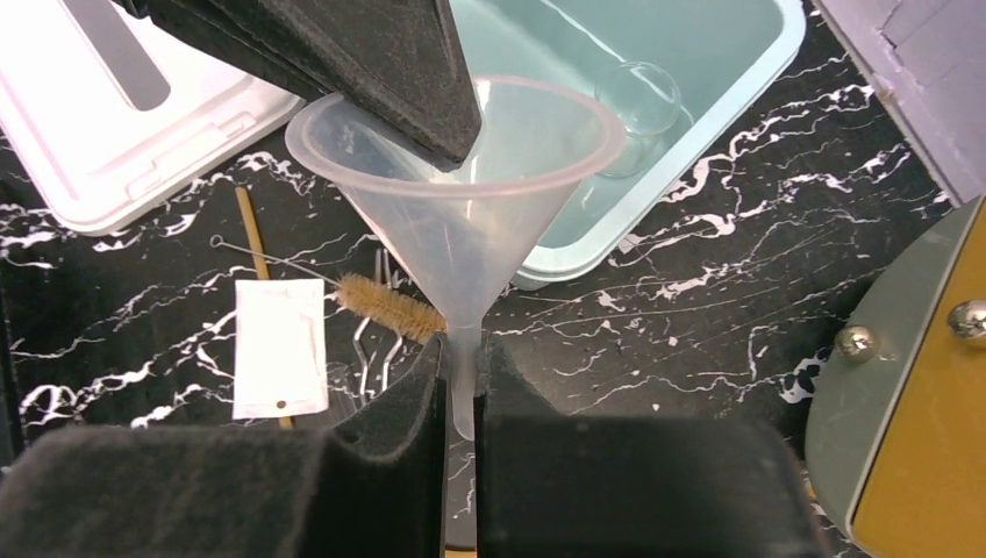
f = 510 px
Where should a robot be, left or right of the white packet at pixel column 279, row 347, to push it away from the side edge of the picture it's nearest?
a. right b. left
b
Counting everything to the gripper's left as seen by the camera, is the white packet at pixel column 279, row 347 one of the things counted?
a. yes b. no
a
